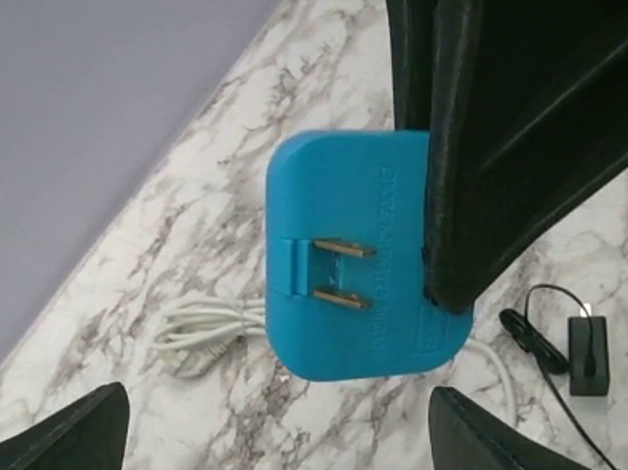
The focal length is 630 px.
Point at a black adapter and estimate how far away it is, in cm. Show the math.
Location: (585, 331)
Edges: (587, 315), (590, 395)
Size in the image = √((590 − 587)² + (395 − 315)²) = 80 px
True size ≈ 5.6 cm
Distance = focal length × true size / size in the image = 630 × 5.6 / 80 = 44.1 cm
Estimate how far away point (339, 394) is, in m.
0.522
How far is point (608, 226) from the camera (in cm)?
50.7
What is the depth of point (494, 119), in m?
0.144
